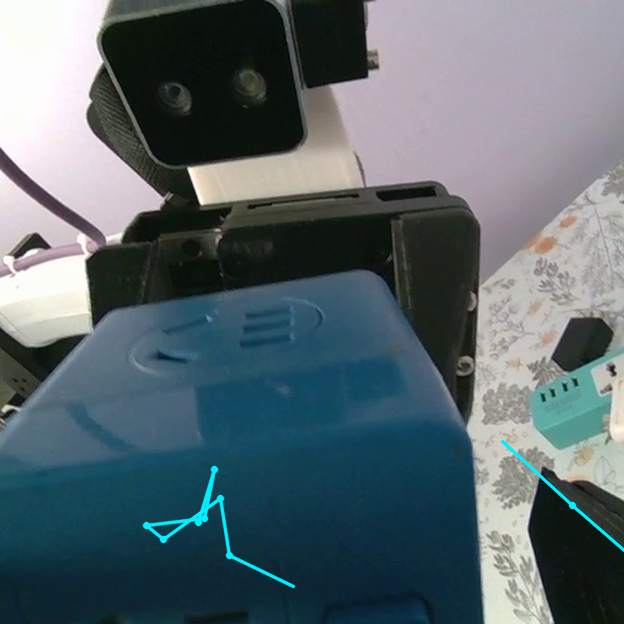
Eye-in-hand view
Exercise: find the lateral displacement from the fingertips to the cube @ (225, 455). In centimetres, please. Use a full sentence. With respect to the gripper tips, the lateral displacement of the cube @ (225, 455) is 0.8 centimetres to the left.
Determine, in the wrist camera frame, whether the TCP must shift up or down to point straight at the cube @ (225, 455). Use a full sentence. To point straight at the cube @ (225, 455), the robot's hand shifts in its camera picture up.
